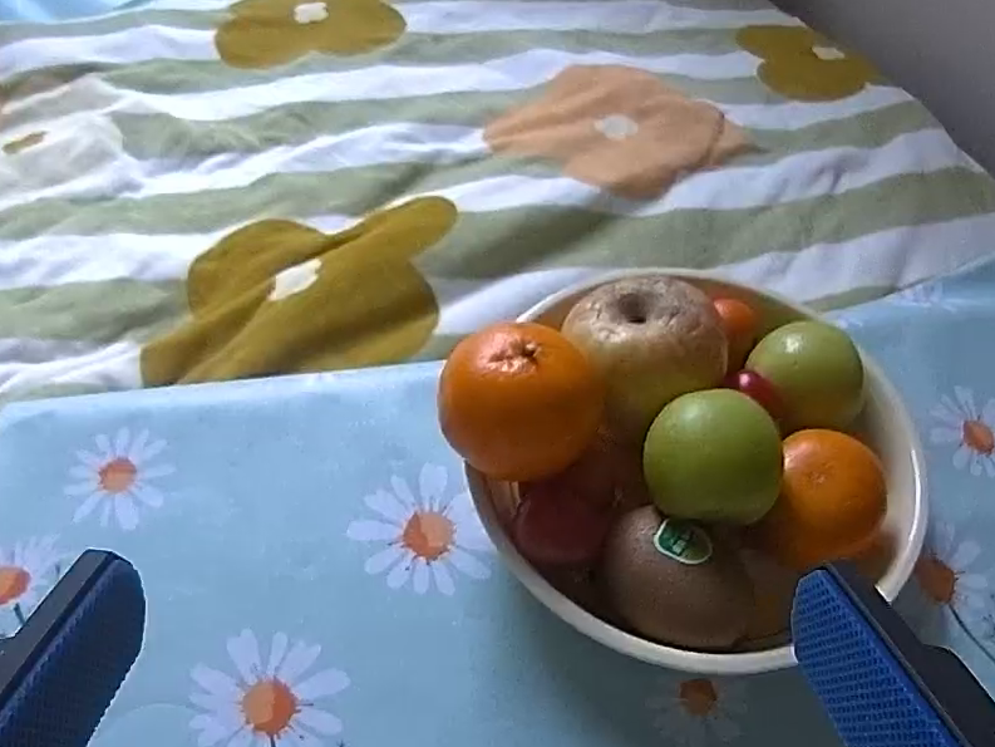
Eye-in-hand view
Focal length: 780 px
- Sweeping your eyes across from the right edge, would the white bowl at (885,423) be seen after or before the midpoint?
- Before.
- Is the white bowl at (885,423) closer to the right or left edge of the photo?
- Right.
